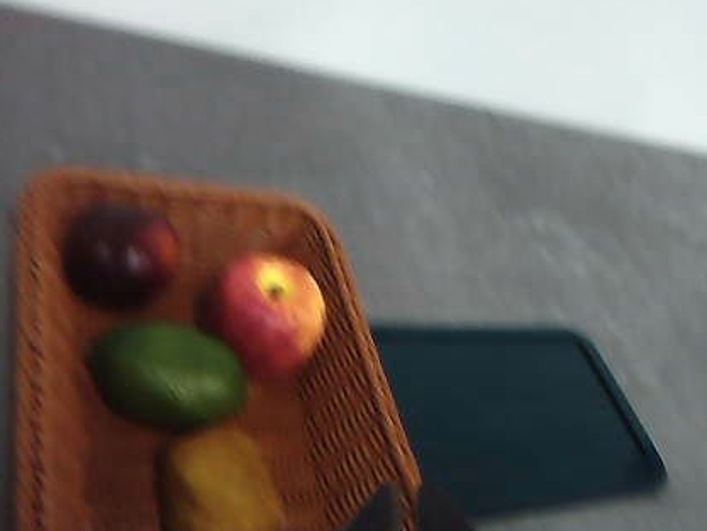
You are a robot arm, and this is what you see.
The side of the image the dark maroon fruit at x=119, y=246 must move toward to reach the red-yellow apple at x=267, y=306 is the right.
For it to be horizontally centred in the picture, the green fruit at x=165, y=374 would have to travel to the right.
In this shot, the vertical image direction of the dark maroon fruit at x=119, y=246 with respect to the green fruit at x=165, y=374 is up.
